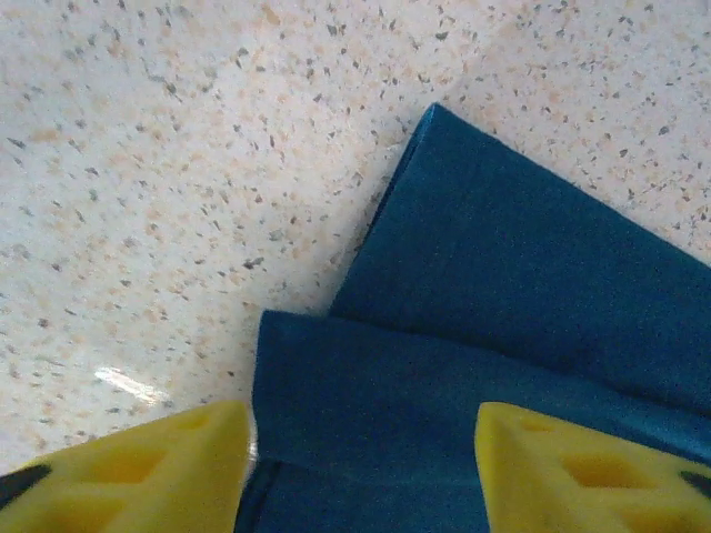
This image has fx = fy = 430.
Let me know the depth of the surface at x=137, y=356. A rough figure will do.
About 0.13 metres.

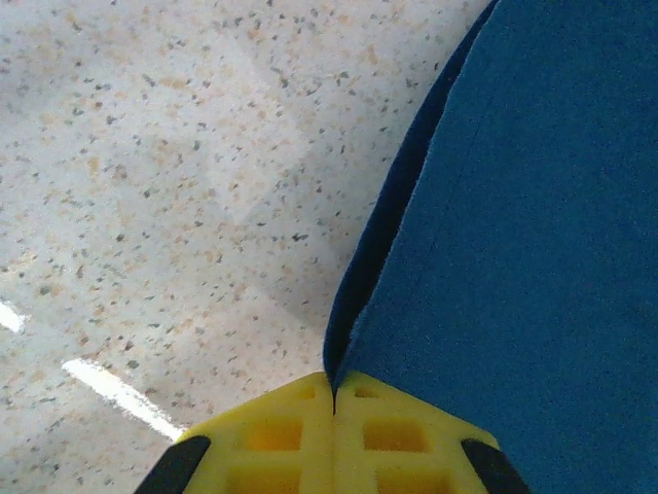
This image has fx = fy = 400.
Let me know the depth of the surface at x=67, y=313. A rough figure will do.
About 0.13 metres.

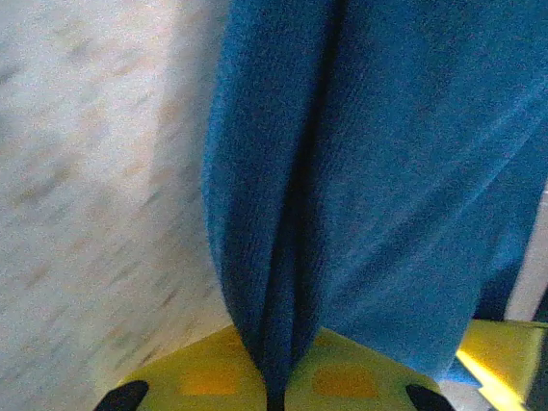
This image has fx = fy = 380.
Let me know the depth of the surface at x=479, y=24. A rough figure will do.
About 0.11 metres.

